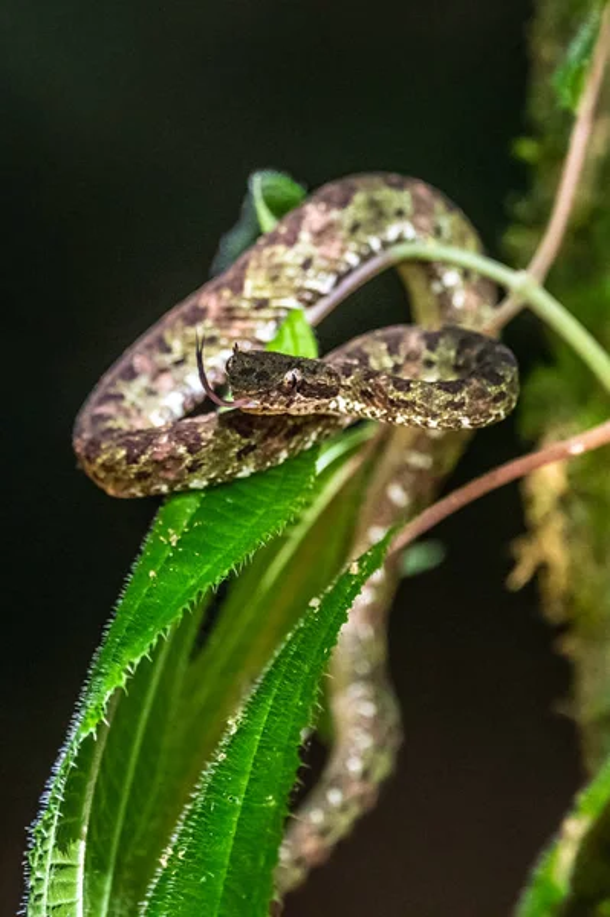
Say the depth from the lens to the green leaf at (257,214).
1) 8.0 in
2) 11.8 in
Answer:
2)
